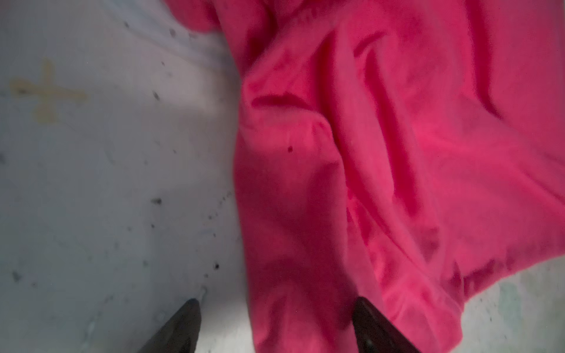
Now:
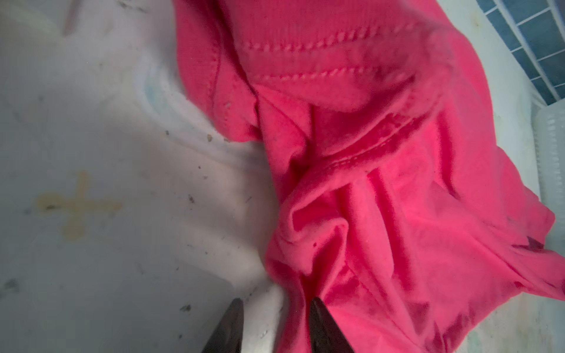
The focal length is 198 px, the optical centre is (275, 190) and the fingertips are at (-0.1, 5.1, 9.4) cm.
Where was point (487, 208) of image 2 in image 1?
[545, 135]
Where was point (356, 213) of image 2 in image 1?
[339, 108]
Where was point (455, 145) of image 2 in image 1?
[492, 34]
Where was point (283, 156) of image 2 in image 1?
[239, 29]
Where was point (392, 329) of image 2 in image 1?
[391, 246]
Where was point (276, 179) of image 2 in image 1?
[236, 61]
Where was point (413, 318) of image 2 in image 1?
[421, 246]
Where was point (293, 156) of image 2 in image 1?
[251, 27]
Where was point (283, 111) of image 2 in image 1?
out of view
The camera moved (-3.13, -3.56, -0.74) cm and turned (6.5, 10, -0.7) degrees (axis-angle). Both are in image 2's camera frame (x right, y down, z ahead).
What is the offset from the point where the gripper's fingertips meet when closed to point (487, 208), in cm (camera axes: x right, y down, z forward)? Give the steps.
Match in image 1: (545, 135)
Lens distortion: small, but non-square pixels can throw off triangulation
Depth by eye ≈ 20.1 cm
Right of the camera = (x - centre x) × depth / focal length = (487 - 275) × 20.1 / 198 = 21.5 cm
Down from the camera = (y - centre y) × depth / focal length = (208 - 190) × 20.1 / 198 = 1.8 cm
From the fingertips = (right, down, depth) - fingertips = (21.5, 1.8, 20.1) - (-0.1, 5.1, 9.4) = (21.6, -3.3, 10.7) cm
Is that point where the fingertips would close? no
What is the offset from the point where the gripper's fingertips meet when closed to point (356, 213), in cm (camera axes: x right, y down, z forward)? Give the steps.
Match in image 1: (339, 108)
Lens distortion: small, but non-square pixels can throw off triangulation
Depth by eye ≈ 10.3 cm
Right of the camera = (x - centre x) × depth / focal length = (356 - 275) × 10.3 / 198 = 4.2 cm
Down from the camera = (y - centre y) × depth / focal length = (213 - 190) × 10.3 / 198 = 1.2 cm
From the fingertips = (right, down, depth) - fingertips = (4.2, 1.2, 10.3) - (-0.1, 5.1, 9.4) = (4.3, -3.9, 0.9) cm
Is that point where the fingertips would close? no
